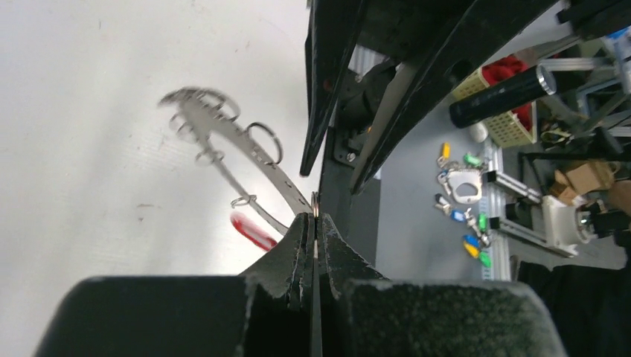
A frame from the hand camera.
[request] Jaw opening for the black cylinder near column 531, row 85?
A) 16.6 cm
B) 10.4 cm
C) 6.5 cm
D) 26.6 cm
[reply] C) 6.5 cm
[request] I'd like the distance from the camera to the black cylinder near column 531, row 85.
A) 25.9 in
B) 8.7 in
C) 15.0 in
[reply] A) 25.9 in
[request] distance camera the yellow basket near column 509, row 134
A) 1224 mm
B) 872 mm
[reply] B) 872 mm
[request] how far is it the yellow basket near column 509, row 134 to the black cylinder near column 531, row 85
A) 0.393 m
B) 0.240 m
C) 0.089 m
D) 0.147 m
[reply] B) 0.240 m
